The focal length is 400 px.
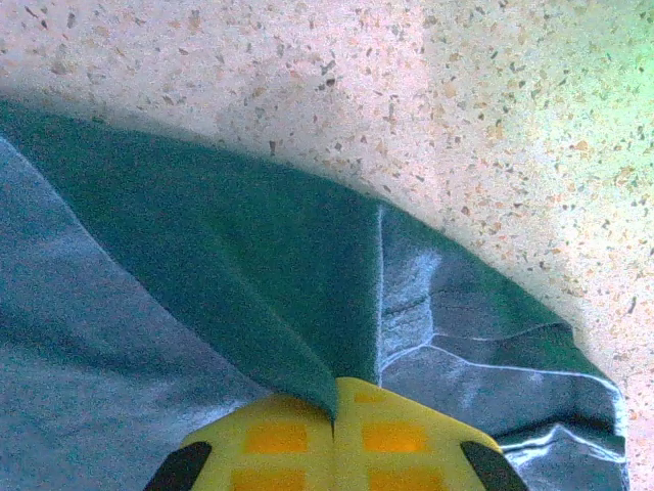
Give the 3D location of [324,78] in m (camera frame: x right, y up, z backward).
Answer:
(-0.001, 0.054, -0.126)

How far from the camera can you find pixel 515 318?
155 mm

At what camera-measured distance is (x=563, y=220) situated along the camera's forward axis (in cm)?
14.9

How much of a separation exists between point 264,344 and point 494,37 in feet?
0.387

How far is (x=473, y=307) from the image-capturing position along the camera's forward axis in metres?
0.151

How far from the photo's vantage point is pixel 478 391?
0.167 m

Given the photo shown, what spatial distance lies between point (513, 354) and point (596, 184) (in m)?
0.072

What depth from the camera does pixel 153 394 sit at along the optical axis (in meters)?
0.155

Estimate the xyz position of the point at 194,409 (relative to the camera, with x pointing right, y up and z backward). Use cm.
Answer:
(-5.4, -6.4, -15.9)

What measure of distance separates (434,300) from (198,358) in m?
0.093

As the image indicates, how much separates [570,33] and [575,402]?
147 millimetres

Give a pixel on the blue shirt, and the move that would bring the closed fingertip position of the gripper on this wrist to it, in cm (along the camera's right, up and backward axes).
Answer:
[255,267], offset (-2.5, 2.9, -3.7)

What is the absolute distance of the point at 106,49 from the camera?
0.118m

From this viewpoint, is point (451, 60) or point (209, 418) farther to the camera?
point (209, 418)

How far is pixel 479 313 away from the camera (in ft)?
0.497

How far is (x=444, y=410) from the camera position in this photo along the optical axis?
0.170m

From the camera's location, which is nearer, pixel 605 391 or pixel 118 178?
pixel 118 178

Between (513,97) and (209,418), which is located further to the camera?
(209,418)
